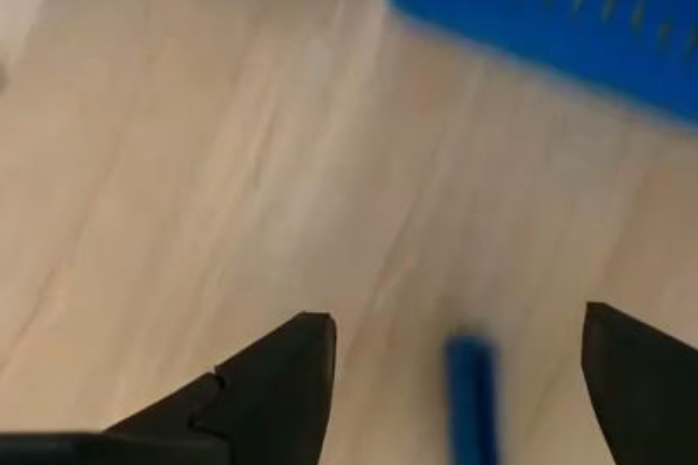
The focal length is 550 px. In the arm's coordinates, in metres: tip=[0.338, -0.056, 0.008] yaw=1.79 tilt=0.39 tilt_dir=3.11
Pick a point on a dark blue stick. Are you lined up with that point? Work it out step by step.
Dark blue stick: pixel (472, 423)
Spot straight below the gripper: (442, 312)
Offset right in the picture ≈ 0.006 m
Offset up in the picture ≈ -0.026 m
Picture right, in the arm's axes = (cos(yaw), sin(yaw)) = (cos(1.79), sin(1.79)) = (-0.217, 0.976)
Picture up, in the arm's axes = (-sin(yaw), cos(yaw)) = (-0.976, -0.217)
Move = offset right * picture right + offset up * picture up = 0.006 * (-0.217, 0.976) + (-0.026) * (-0.976, -0.217) = (0.024, 0.011) m
New position = tip + move = (0.338, -0.056) + (0.024, 0.011) = (0.362, -0.045) m
Distance to move = sqrt(0.024^2 + 0.011^2) = 0.026 m
Lined up (within 0.02 m)? 0.026 >= 0.02, so no
